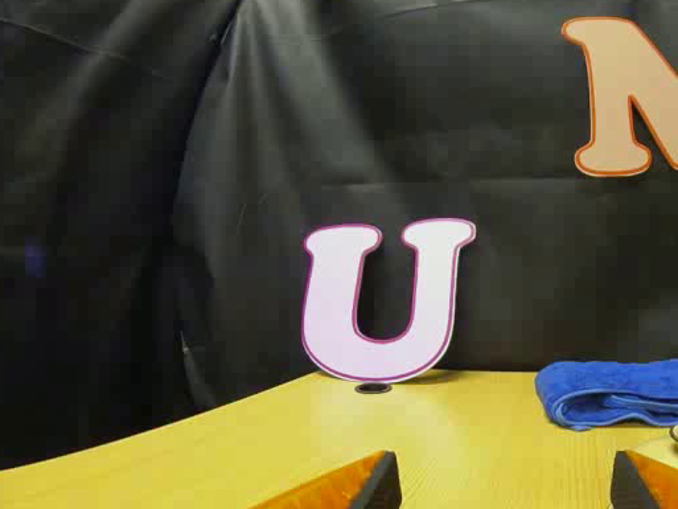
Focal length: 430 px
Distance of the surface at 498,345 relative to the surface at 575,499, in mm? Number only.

403

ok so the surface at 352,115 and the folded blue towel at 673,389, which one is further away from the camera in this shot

surface at 352,115

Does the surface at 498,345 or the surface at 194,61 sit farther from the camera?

surface at 194,61

